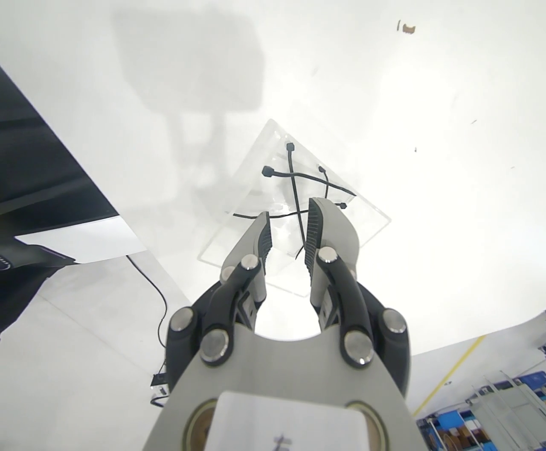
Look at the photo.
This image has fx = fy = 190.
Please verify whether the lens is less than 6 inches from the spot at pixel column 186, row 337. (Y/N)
Y
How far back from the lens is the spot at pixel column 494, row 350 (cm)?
Roughly 245.9 centimeters from the viewpoint.
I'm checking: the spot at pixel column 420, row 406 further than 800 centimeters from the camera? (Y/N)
N
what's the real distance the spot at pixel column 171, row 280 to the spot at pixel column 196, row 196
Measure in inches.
It's about 45.9 inches.
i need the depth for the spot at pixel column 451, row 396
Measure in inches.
Approximately 125.9 inches.
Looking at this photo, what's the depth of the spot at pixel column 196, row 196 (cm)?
Close to 14.2 centimeters.
